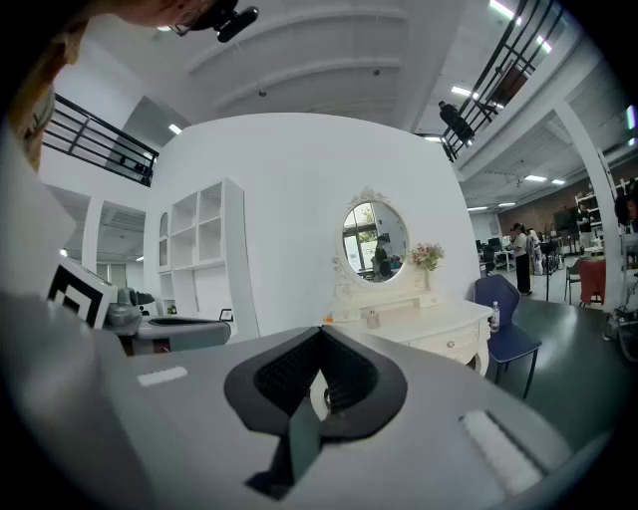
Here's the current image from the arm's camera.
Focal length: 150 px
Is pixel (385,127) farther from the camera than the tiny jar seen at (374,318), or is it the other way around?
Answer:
Pixel (385,127).
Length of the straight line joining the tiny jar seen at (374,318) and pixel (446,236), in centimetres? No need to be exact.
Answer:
About 83 centimetres.
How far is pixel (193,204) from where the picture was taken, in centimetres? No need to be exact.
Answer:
About 114 centimetres.
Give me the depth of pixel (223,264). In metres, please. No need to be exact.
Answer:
About 1.05 metres.
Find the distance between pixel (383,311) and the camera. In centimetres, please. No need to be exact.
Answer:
About 90 centimetres.
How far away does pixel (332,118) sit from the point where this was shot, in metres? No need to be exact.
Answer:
About 1.16 metres.
